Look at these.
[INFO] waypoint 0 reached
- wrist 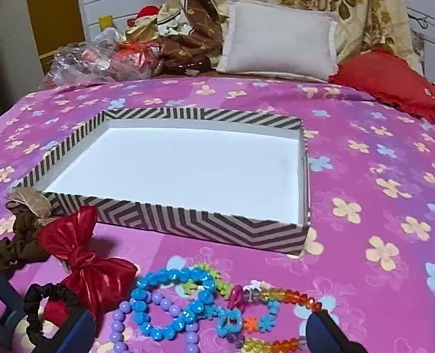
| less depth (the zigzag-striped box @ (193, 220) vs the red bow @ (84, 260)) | red bow |
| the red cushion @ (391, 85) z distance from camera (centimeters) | 63 |
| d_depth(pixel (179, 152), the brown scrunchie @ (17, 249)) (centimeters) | 16 |
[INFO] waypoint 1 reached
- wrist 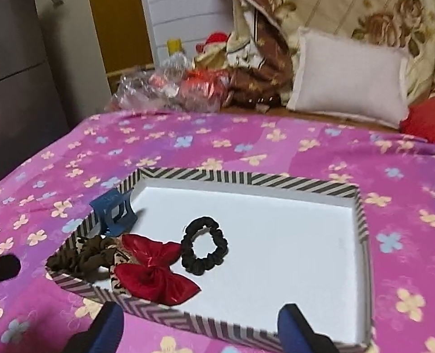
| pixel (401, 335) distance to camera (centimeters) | 18 |
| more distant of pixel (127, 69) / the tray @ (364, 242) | pixel (127, 69) |
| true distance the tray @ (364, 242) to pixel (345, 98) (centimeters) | 68 |
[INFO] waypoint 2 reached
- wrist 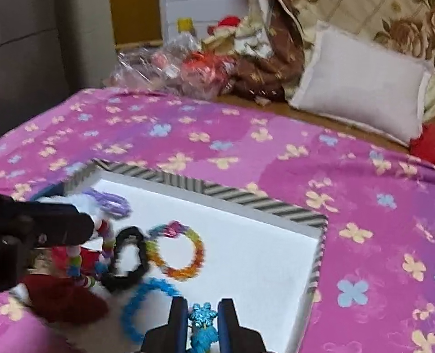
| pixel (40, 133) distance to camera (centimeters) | 62 |
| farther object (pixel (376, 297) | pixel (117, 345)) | pixel (376, 297) |
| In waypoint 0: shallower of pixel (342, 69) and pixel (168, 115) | pixel (168, 115) |
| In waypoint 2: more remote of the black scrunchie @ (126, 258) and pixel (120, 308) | black scrunchie @ (126, 258) |
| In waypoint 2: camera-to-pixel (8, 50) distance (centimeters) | 94 |
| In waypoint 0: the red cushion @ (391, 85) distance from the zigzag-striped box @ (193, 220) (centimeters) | 71 |
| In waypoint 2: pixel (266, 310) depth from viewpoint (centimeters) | 22 |
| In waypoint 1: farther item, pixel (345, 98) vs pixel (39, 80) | pixel (39, 80) |
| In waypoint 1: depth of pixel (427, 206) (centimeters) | 34 |
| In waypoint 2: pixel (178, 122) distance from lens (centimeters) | 60 |
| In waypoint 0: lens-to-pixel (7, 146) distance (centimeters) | 50 |
